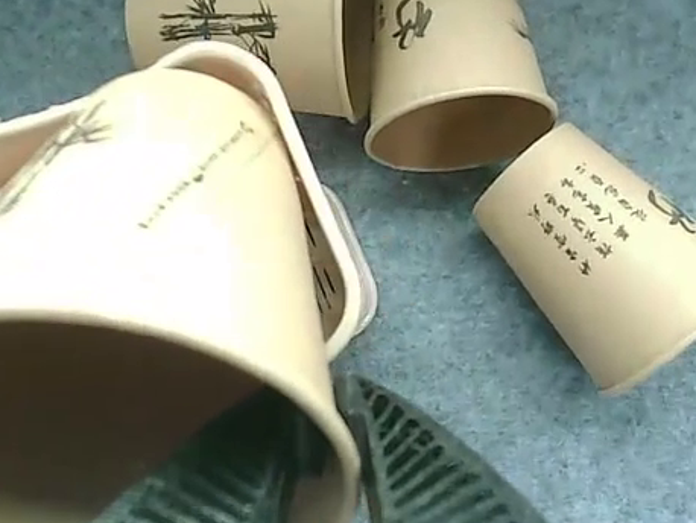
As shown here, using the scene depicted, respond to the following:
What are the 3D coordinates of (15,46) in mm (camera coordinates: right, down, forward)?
(-151, -98, 321)

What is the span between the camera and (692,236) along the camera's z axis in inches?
9.22

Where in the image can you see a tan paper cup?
(105,280)

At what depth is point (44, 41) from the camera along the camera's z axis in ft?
1.050

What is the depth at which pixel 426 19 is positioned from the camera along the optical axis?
0.808ft

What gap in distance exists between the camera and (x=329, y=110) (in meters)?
0.271

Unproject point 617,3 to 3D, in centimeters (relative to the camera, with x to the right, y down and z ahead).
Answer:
(12.3, -11.7, 30.9)

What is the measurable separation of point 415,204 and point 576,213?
0.261 ft

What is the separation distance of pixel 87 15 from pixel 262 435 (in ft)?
0.902

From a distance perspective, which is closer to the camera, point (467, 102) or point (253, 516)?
point (253, 516)

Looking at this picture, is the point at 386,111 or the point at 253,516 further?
the point at 386,111

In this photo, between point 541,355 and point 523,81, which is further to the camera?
point 541,355

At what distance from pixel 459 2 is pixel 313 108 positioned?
69 millimetres

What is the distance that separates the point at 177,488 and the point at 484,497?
42 millimetres

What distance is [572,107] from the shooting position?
30.4cm

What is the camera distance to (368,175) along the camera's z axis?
305mm

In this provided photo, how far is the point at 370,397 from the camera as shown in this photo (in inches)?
4.67

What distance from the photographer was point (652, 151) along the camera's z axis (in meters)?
0.300
